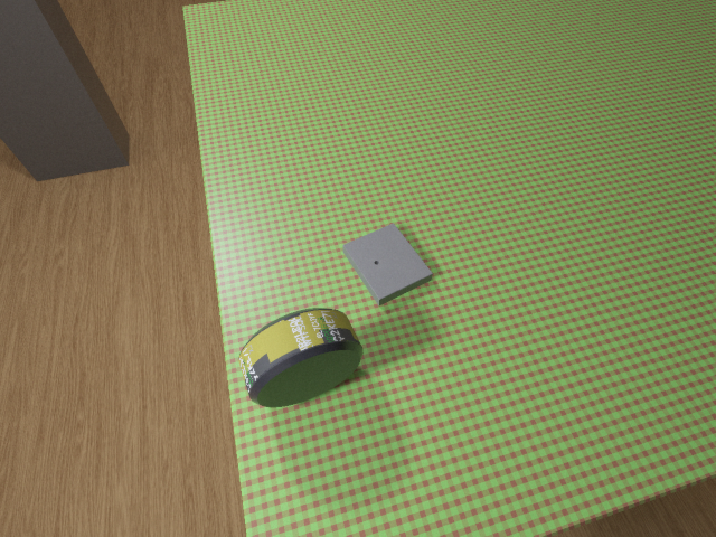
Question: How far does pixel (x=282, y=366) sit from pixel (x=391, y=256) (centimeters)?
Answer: 16.9

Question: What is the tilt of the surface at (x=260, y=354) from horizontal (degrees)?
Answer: 37

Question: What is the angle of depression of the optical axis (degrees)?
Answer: 56

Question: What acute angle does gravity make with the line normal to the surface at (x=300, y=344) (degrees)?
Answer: 0

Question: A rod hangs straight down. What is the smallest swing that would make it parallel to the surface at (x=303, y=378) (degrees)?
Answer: 0

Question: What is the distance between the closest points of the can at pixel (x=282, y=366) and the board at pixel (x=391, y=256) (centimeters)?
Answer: 5.0

